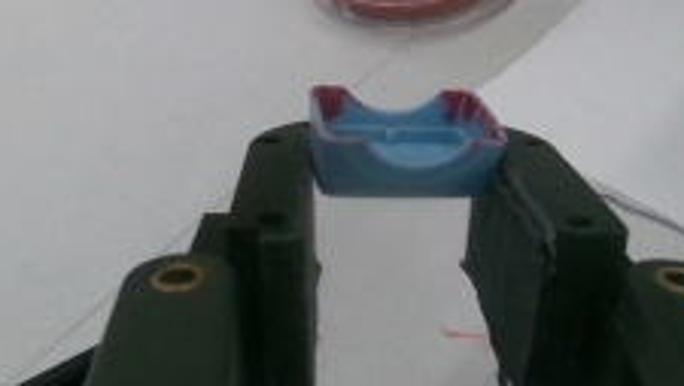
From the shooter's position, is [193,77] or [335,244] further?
[193,77]

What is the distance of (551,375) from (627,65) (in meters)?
0.15

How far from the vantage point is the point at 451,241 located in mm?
172

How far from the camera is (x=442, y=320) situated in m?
0.16

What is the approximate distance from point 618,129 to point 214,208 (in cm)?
11.7

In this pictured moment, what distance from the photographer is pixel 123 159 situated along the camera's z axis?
211 millimetres

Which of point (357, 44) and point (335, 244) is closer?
point (335, 244)

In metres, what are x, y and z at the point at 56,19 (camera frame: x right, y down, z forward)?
(-0.114, -0.069, 0.270)

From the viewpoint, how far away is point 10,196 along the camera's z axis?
0.684ft

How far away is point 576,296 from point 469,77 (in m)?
0.15

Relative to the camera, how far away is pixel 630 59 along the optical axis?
20.4cm

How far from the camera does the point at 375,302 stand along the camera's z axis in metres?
0.16

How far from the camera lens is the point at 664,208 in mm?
167

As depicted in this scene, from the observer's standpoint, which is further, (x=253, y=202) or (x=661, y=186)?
(x=661, y=186)

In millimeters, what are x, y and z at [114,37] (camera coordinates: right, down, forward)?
(-86, -58, 256)

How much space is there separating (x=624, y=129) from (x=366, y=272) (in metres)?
0.08

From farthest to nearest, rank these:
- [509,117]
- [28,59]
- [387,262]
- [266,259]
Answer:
[28,59] → [509,117] → [387,262] → [266,259]

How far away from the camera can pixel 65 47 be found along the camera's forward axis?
257mm

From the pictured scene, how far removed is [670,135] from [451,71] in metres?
0.07

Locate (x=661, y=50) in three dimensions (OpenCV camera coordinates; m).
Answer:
(0.098, -0.043, 0.204)

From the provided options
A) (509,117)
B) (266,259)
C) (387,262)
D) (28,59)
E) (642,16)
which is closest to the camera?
(266,259)

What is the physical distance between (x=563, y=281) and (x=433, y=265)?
0.10m

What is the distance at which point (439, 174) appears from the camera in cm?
8.1
